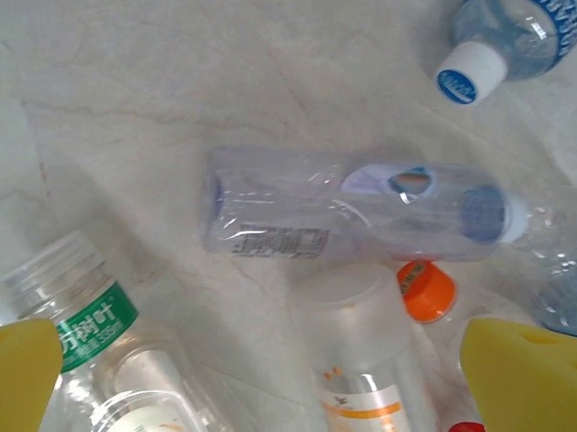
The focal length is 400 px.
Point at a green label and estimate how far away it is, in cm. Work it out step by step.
Location: (95, 327)
Edge pixels: (79, 313), (104, 347)
Span in the image = √((104 - 79)² + (347 - 313)²) = 42 px
Physical span ≈ 1.7 cm
Distance = focal length · physical span / span in the image = 400 · 1.7 / 42 = 16.2 cm
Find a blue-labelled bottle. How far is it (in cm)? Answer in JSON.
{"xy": [523, 18], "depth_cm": 20.8}
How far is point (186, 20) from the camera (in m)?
0.217
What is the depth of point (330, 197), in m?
0.192
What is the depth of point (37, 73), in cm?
19.8
